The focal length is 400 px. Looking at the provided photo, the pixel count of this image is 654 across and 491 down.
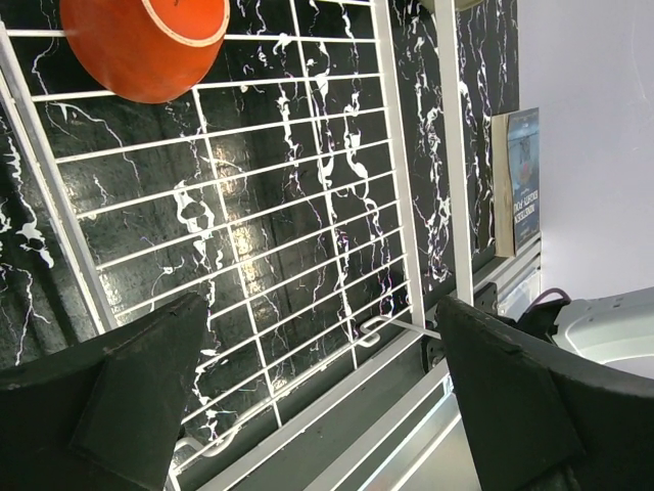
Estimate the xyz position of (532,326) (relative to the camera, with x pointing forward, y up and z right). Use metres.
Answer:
(0.479, -0.094, 0.248)

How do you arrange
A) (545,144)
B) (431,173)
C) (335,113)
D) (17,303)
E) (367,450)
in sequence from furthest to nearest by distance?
(545,144) > (431,173) > (335,113) > (367,450) > (17,303)

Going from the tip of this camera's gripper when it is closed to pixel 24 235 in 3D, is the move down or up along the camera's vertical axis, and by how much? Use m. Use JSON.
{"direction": "up", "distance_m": 0.026}

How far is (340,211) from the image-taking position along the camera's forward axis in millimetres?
372

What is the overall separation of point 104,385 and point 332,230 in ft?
0.969

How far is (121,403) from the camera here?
8.6 centimetres

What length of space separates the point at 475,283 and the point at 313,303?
319 mm

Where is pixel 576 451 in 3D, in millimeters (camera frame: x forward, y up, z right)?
(68, -35, 43)

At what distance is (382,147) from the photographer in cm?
40.3

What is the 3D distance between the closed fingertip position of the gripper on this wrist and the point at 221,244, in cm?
16.2

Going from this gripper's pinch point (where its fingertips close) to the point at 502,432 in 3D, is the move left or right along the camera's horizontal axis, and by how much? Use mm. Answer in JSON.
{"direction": "right", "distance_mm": 44}

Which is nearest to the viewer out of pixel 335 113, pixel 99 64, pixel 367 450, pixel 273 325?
pixel 99 64

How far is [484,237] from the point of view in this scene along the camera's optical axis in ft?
1.937

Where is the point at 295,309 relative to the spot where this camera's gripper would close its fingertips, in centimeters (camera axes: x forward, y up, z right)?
(19.8, -3.3, -2.7)

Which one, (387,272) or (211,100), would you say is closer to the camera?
(211,100)

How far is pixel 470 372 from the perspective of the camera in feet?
0.381

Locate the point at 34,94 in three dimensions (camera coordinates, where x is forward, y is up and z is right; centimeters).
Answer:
(20.4, 8.0, -15.3)

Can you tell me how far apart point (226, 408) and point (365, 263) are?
187 mm

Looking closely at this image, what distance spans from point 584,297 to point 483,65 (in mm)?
479

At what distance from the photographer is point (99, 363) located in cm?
7.9

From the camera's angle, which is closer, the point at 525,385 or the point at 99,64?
the point at 525,385

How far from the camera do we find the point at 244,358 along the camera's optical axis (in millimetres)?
316

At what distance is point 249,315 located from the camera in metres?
0.316

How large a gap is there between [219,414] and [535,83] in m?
0.673

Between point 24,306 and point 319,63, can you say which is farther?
point 319,63

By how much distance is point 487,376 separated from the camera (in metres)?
0.104

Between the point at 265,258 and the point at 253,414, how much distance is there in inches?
5.05
